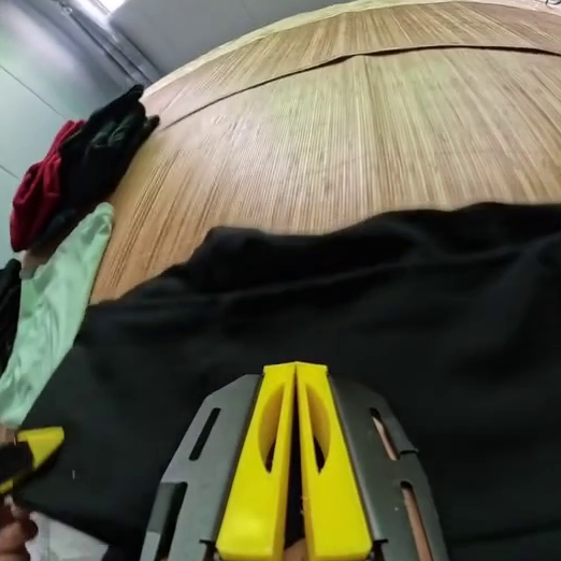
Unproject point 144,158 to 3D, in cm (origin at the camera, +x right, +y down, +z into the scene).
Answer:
(-32.6, -31.8, 69.9)

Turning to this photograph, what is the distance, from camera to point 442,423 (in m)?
0.13

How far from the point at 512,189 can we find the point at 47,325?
745 millimetres

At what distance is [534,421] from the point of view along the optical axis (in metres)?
0.11

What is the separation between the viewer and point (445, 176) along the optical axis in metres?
0.28

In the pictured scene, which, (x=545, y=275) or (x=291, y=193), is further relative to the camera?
(x=291, y=193)

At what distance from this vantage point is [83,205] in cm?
72.5

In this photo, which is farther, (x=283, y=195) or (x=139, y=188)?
(x=139, y=188)

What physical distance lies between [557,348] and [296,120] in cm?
45.5

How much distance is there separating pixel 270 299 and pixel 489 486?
0.621 ft

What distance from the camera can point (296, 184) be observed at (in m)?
0.36

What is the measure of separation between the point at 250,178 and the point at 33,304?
1.923ft

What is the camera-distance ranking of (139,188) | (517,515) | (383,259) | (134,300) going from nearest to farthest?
1. (517,515)
2. (383,259)
3. (134,300)
4. (139,188)

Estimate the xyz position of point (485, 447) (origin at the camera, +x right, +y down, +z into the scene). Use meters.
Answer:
(0.110, 0.080, 0.117)

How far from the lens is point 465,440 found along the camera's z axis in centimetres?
12.4

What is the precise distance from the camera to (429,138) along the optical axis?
0.32 meters

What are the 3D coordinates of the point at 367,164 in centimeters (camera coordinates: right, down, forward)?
(9.3, -13.4, 32.8)

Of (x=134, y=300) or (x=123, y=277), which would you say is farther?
(x=123, y=277)

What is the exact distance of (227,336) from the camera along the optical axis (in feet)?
0.76

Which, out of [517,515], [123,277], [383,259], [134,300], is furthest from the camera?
[123,277]

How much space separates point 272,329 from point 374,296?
7.7cm

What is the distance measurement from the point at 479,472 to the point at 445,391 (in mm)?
49

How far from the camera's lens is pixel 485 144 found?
0.28 m
